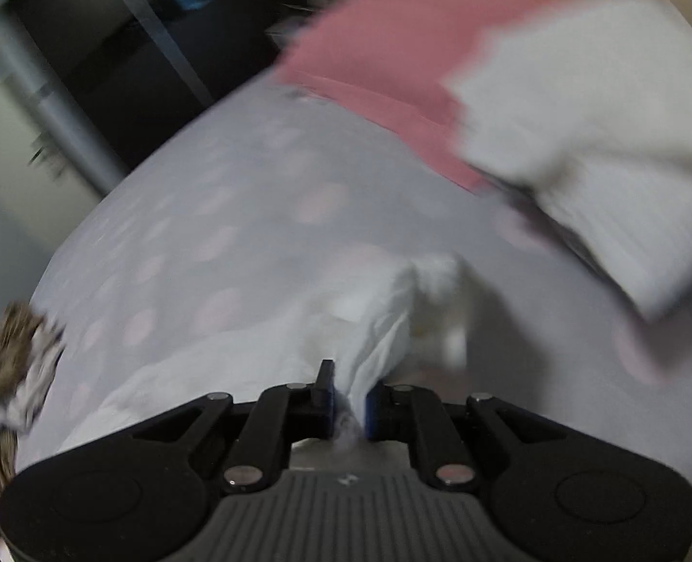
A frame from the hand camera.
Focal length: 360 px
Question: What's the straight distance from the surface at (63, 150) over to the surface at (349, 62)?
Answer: 247 cm.

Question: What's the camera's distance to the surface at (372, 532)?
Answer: 4 cm.

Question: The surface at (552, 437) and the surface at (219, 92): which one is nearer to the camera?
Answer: The surface at (552, 437).

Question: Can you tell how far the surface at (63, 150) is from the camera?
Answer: 179 cm.

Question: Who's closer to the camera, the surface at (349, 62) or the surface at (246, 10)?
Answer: The surface at (349, 62).

